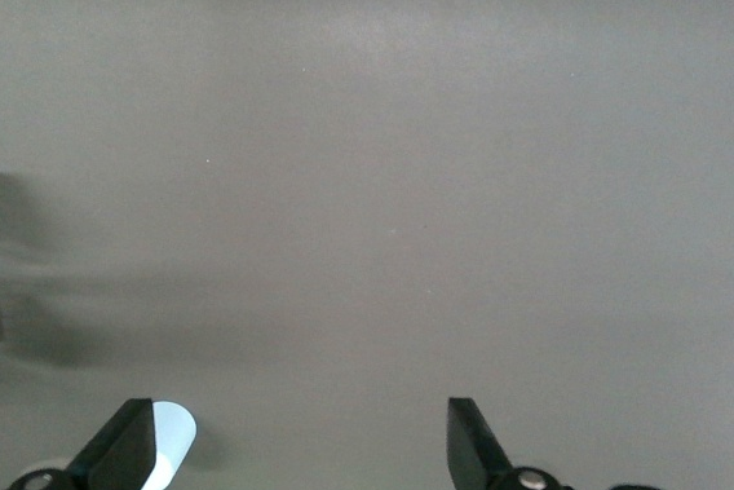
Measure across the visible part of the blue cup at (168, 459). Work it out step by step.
Real span ≈ 9.8 cm
Opposite edges: (164, 489), (176, 404)
Span in the image = √((176 − 164)² + (489 − 404)²) = 86 px
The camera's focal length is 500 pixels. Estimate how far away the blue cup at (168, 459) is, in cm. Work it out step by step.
Distance from the camera = focal length × real span / span in the image = 500 × 9.8 / 86 = 57.0 cm
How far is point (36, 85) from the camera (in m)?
0.517
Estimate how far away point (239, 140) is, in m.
0.543
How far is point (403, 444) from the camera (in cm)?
64.6
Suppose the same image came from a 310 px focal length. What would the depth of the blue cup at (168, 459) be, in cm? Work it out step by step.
Distance from the camera = focal length × real span / span in the image = 310 × 9.8 / 86 = 35.3 cm
